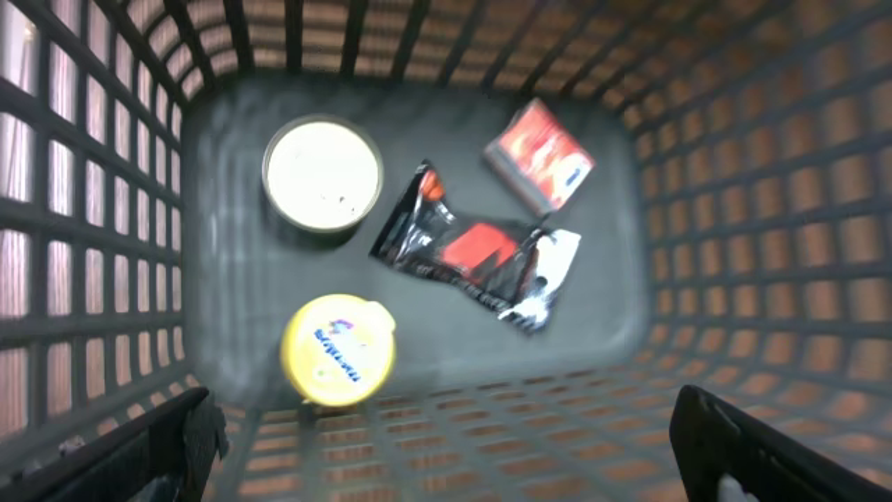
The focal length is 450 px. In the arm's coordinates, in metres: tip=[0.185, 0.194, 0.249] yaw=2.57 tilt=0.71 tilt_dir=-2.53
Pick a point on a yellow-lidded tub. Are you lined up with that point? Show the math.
Yellow-lidded tub: at (339, 350)
Going straight down, the gripper lands at: (357, 370)
Offset right in the picture ≈ -0.009 m
Offset up in the picture ≈ 0.010 m
Picture right, in the arm's axes = (cos(yaw), sin(yaw)) = (cos(2.57), sin(2.57)) = (-0.841, 0.541)
Picture up, in the arm's axes = (-sin(yaw), cos(yaw)) = (-0.541, -0.841)
Move = offset right × picture right + offset up × picture up = -0.009 × (-0.841, 0.541) + 0.010 × (-0.541, -0.841) = (0.002, -0.013) m
New position = tip + move = (0.185, 0.194) + (0.002, -0.013) = (0.187, 0.181) m
Distance to move = √(0.002² + (-0.013)²) = 0.013 m
Lined up (within 0.02 m)? 0.013 < 0.02, so yes
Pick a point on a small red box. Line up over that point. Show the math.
Small red box: at (540, 161)
Going straight down, the gripper lands at: (357, 370)
Offset right in the picture ≈ 0.140 m
Offset up in the picture ≈ 0.153 m
Picture right, in the arm's axes = (cos(yaw), sin(yaw)) = (cos(2.57), sin(2.57)) = (-0.841, 0.541)
Picture up, in the arm's axes = (-sin(yaw), cos(yaw)) = (-0.541, -0.841)
Move = offset right × picture right + offset up × picture up = 0.140 × (-0.841, 0.541) + 0.153 × (-0.541, -0.841) = (-0.201, -0.053) m
New position = tip + move = (0.185, 0.194) + (-0.201, -0.053) = (-0.016, 0.141) m
Distance to move = √((-0.201)² + (-0.053)²) = 0.208 m
Lined up before the move (within 0.02 m)? 0.208 ≥ 0.02, so no
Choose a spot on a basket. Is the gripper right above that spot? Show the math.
Basket: at (719, 96)
Going straight down, the gripper lands at: (357, 370)
Offset right in the picture ≈ 0.234 m
Offset up in the picture ≈ 0.181 m
Picture right, in the arm's axes = (cos(yaw), sin(yaw)) = (cos(2.57), sin(2.57)) = (-0.841, 0.541)
Picture up, in the arm's axes = (-sin(yaw), cos(yaw)) = (-0.541, -0.841)
Move = offset right × picture right + offset up × picture up = 0.234 × (-0.841, 0.541) + 0.181 × (-0.541, -0.841) = (-0.295, -0.026) m
New position = tip + move = (0.185, 0.194) + (-0.295, -0.026) = (-0.110, 0.168) m
Distance to move = √((-0.295)² + (-0.026)²) = 0.296 m
Lined up (within 0.02 m)? 0.296 ≥ 0.02, so no
